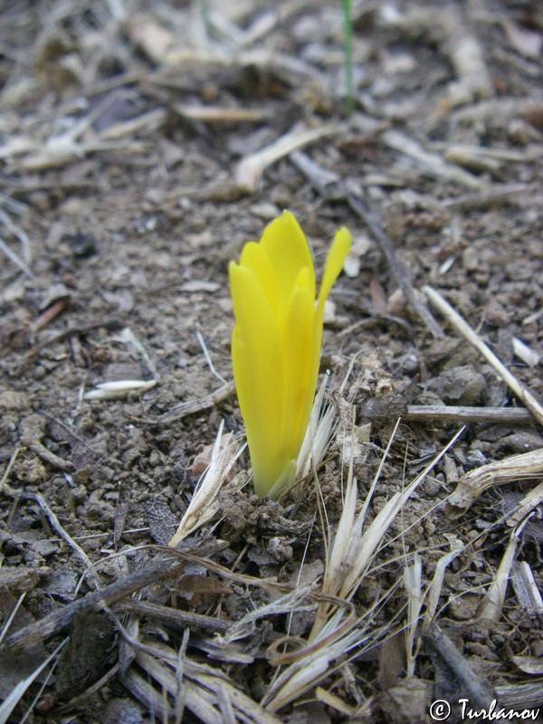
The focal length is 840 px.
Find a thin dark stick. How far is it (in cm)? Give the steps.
Location: (467, 414)
Edges: (404, 413), (531, 415)
Apparent span = √((531 - 404)² + (415 - 413)²) = 127 px
Real span ≈ 2.6 cm
Distance = focal length · real span / apparent span = 840 · 2.6 / 127 = 17.2 cm
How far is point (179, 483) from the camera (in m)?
0.165
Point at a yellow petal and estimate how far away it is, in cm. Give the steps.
Location: (256, 368)
Edges: (245, 267), (269, 486)
Apparent span = √((269 - 245)² + (486 - 267)²) = 220 px
Real span ≈ 3.6 cm
Distance = focal length · real span / apparent span = 840 · 3.6 / 220 = 13.7 cm
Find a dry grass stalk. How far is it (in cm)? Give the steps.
Location: (338, 595)
Edges: (276, 709), (398, 421)
Apparent span = √((398 - 276)² + (709 - 421)²) = 313 px
Real span ≈ 5.3 cm
Distance = focal length · real span / apparent span = 840 · 5.3 / 313 = 14.2 cm
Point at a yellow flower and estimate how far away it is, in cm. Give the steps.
Location: (280, 344)
Edges: (269, 493), (288, 211)
Apparent span = √((288 - 269)² + (493 - 211)²) = 283 px
Real span ≈ 4.7 cm
Distance = focal length · real span / apparent span = 840 · 4.7 / 283 = 14.0 cm
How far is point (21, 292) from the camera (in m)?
0.215
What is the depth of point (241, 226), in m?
0.231
